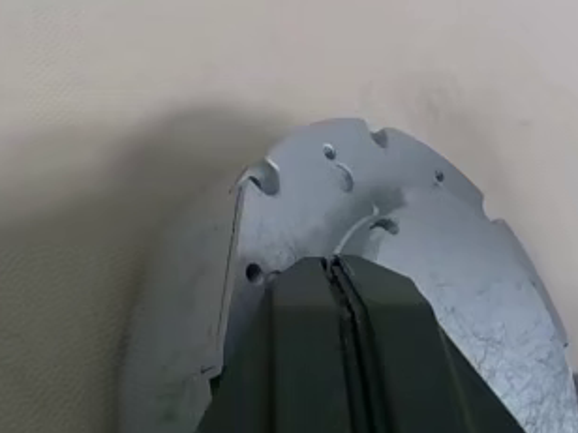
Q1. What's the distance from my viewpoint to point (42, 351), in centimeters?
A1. 11.2 cm

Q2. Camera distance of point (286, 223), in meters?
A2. 0.108 m

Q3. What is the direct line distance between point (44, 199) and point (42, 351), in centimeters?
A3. 2.6 cm

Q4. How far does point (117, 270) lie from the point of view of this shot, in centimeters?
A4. 12.7 cm

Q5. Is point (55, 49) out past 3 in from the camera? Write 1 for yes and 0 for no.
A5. 1

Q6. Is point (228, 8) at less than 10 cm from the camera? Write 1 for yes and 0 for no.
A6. 0

